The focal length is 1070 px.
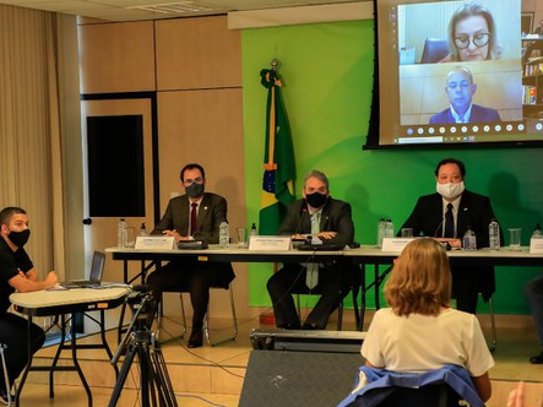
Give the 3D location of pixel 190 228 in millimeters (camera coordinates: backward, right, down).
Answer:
(-8382, -632, 196)

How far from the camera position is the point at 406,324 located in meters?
4.19

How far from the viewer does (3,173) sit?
29.6 ft

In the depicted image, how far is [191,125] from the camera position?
32.0 ft

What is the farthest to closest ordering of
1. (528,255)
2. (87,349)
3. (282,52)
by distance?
1. (282,52)
2. (87,349)
3. (528,255)

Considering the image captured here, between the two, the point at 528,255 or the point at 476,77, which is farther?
the point at 476,77

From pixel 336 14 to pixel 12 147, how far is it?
2.97 m

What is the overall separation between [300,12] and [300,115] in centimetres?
89

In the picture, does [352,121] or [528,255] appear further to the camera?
[352,121]

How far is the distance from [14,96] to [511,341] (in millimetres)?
4582

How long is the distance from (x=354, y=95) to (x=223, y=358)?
2.84m

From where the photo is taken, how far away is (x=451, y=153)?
8.83 metres

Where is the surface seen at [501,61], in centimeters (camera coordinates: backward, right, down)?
(-852, 182, -112)

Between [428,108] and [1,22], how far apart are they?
142 inches

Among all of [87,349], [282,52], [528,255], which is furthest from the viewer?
[282,52]

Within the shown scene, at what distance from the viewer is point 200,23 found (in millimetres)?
9681

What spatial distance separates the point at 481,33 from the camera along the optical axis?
8583 millimetres

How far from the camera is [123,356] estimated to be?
7681mm

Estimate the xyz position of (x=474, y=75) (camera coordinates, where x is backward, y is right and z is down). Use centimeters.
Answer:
(-861, 162, -102)

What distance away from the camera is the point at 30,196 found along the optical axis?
9325mm

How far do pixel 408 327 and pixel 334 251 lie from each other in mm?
3049

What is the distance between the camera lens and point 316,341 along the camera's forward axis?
5.92 meters
